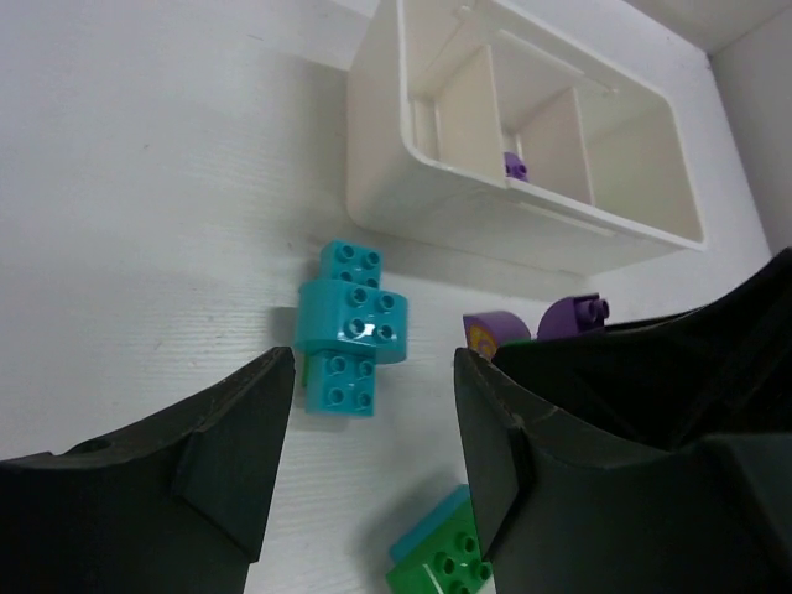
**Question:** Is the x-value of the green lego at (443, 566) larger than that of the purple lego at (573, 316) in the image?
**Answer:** no

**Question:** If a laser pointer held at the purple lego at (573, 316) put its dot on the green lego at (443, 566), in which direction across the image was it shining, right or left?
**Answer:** left

